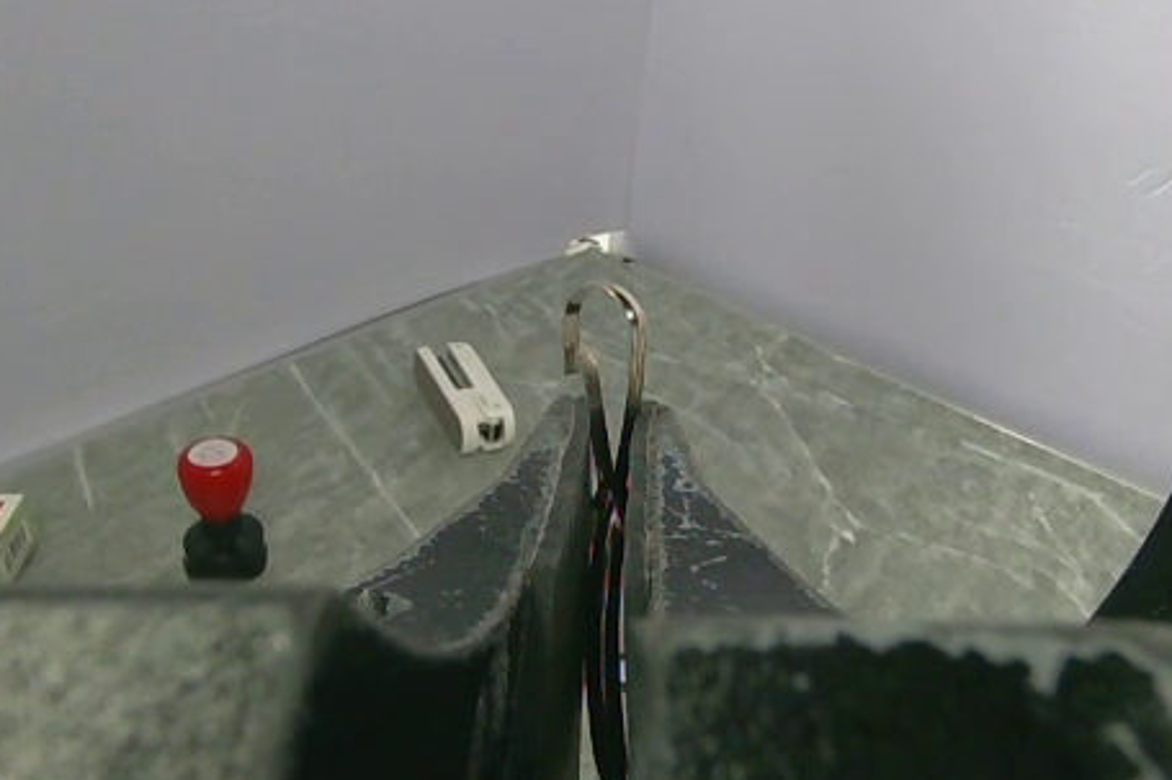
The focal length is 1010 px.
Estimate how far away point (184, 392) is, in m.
0.694
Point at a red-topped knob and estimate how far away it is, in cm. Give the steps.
Pixel: (215, 467)
Edge pixels: (216, 438), (216, 523)
Size in the image = 523 - 438 = 85 px
Actual size ≈ 4.4 cm
Distance from the camera = focal length · actual size / size in the image = 1010 · 4.4 / 85 = 52.3 cm
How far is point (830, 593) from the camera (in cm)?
57.2
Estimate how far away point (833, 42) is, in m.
0.807
